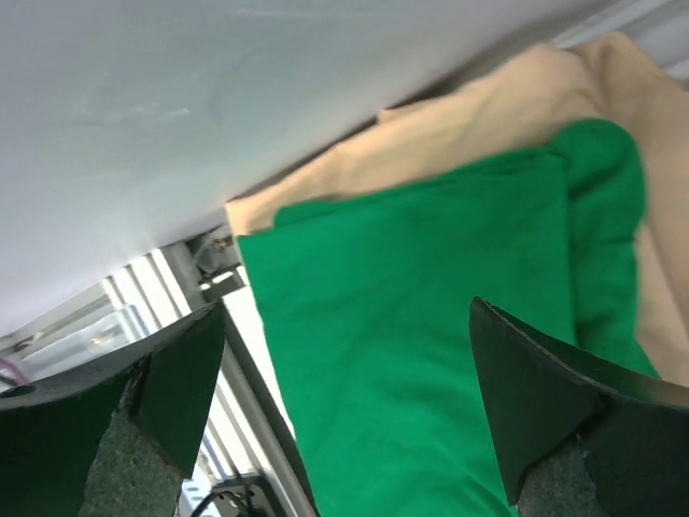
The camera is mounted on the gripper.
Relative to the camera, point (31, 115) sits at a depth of 3.3 in.
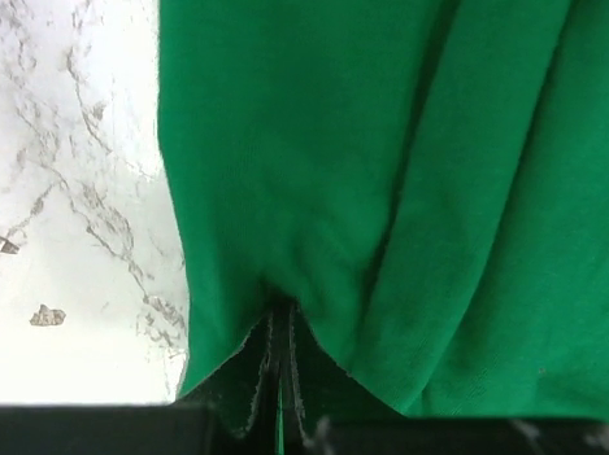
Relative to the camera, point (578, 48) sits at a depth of 4.7 in.
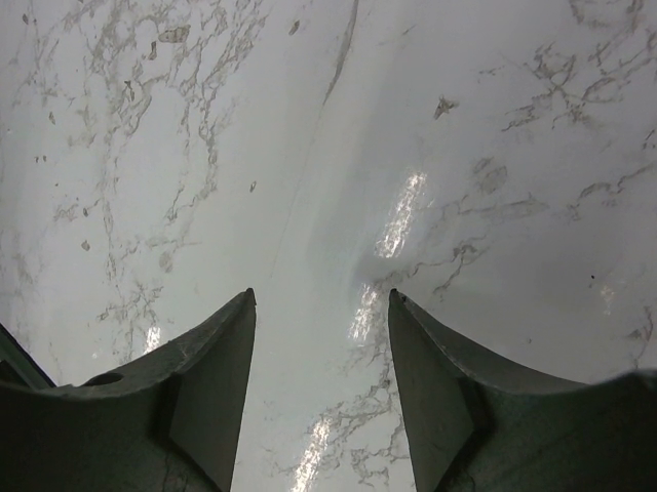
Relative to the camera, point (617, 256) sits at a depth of 5.2 in.
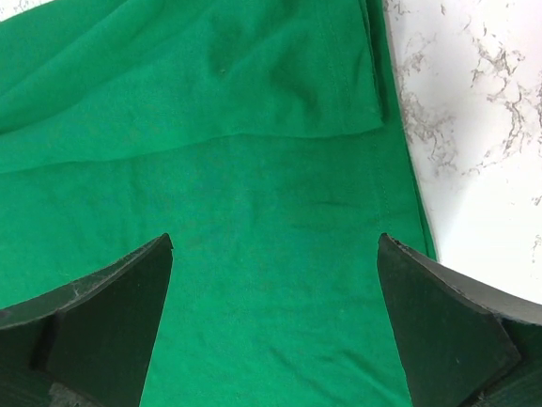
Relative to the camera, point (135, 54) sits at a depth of 8.3 in.
